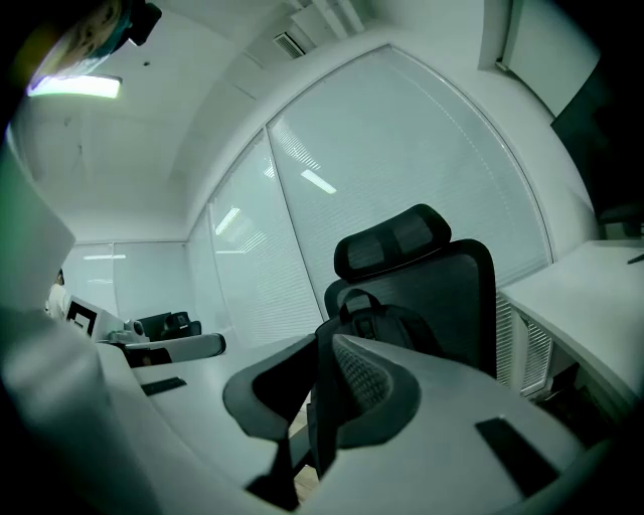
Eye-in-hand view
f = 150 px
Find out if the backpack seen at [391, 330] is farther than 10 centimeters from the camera yep
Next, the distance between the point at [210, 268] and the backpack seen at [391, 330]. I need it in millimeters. roughly 1979 millimeters
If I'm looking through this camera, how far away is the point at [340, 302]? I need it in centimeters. roughly 54.2 centimeters
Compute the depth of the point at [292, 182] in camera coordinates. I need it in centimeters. roughly 88.6 centimeters
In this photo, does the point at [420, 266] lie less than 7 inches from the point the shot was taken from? nope
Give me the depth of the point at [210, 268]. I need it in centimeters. roughly 158.1 centimeters
